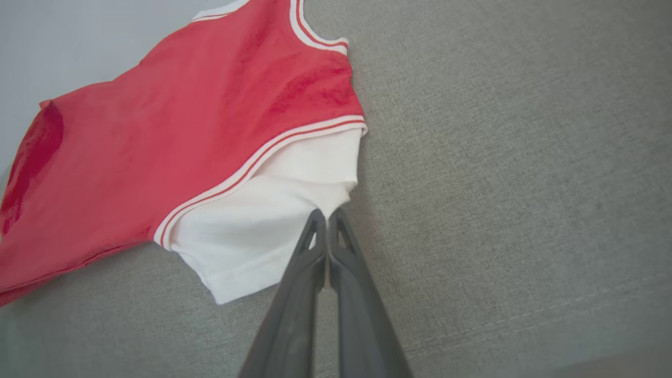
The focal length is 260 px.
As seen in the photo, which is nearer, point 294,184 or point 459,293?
point 459,293

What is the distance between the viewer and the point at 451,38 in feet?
0.599

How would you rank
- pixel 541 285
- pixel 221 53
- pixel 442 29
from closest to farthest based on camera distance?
pixel 541 285
pixel 442 29
pixel 221 53

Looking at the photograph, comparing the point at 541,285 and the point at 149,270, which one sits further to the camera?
the point at 149,270

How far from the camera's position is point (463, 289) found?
0.137 m

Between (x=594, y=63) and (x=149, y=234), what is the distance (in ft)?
1.060

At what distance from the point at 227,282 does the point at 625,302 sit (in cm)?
21.7

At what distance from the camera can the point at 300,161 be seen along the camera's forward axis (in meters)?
0.174

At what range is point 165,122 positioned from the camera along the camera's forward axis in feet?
0.803

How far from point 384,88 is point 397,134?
0.135ft

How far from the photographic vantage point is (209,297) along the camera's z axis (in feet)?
0.576

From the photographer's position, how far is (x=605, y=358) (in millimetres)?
115

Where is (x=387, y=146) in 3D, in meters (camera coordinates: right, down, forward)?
(0.032, -0.042, 0.166)

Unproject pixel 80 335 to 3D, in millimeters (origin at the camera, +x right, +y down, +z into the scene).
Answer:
(-213, 103, 199)

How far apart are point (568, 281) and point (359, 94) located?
170mm

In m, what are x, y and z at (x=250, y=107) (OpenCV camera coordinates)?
(-0.072, -0.085, 0.209)

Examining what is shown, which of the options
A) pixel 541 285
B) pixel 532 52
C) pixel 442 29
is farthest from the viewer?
pixel 442 29

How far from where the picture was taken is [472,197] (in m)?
0.142

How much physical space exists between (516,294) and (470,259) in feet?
0.091

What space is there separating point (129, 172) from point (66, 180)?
0.108m

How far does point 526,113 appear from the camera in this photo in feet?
0.481

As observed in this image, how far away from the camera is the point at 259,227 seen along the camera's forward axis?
150mm

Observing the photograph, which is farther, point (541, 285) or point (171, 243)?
point (171, 243)
